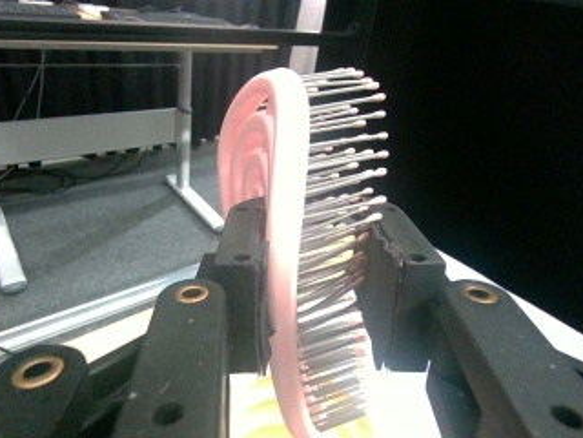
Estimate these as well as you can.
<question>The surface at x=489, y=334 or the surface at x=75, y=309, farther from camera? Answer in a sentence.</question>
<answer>Between the surface at x=489, y=334 and the surface at x=75, y=309, the one lying at greater depth is the surface at x=75, y=309.</answer>
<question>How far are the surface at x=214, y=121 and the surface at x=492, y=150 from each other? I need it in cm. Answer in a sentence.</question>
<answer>The surface at x=214, y=121 and the surface at x=492, y=150 are 160.6 cm apart.</answer>
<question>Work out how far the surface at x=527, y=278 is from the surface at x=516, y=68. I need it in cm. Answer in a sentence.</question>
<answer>The distance of the surface at x=527, y=278 from the surface at x=516, y=68 is about 56.1 cm.</answer>
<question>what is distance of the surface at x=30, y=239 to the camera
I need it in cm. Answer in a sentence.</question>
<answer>The distance between the lens and the surface at x=30, y=239 is 140.7 cm.</answer>
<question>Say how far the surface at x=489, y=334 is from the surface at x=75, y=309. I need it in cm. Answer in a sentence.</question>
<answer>The estimated distance from the surface at x=75, y=309 to the surface at x=489, y=334 is 132.5 cm.</answer>
